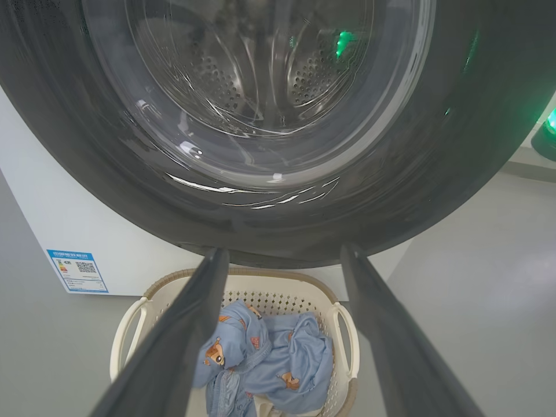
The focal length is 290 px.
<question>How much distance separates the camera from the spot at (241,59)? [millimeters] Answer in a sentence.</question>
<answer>The spot at (241,59) sits about 318 mm away.</answer>
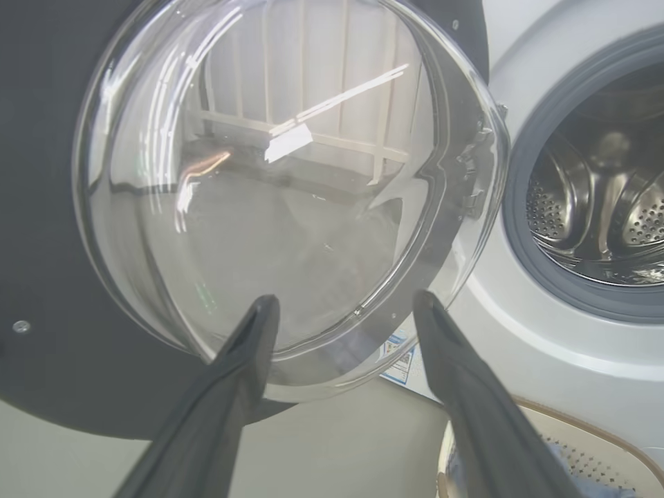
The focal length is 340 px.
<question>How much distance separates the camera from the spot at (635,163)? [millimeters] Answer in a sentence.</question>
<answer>The spot at (635,163) sits about 549 mm away.</answer>
